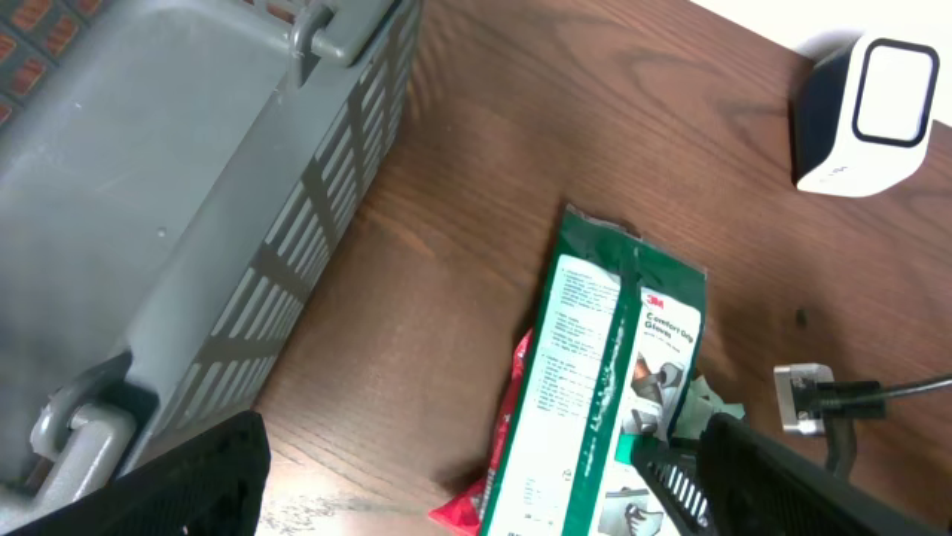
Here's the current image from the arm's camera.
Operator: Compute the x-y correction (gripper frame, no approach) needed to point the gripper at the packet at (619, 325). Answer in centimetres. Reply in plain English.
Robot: The in-plane displacement from the gripper axis to the packet at (619, 325) amounts to 10.5 centimetres to the right and 12.4 centimetres down.
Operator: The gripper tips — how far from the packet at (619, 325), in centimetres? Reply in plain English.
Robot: Measured from the fingertips, the packet at (619, 325) is 28.6 centimetres away.
